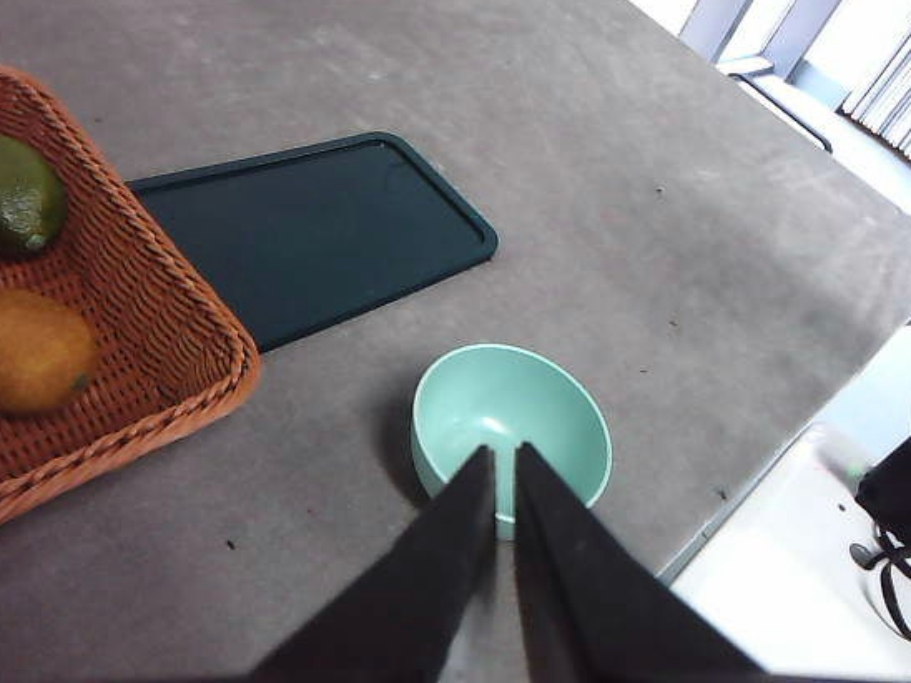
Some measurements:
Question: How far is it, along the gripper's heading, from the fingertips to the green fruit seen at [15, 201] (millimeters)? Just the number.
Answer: 295

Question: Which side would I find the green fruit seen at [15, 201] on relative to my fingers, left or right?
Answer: left

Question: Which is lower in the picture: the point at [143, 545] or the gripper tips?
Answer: the point at [143, 545]

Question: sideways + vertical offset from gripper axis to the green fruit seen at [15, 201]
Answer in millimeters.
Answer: left: 266, then down: 30

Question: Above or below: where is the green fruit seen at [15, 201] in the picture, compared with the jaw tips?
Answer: above

